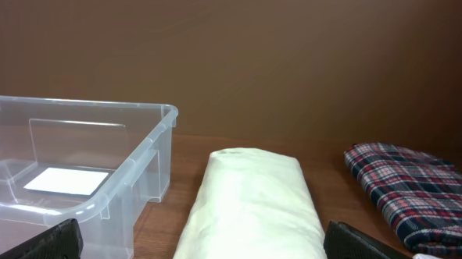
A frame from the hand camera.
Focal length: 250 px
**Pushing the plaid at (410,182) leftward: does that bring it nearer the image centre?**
yes

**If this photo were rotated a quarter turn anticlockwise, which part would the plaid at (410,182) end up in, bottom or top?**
top

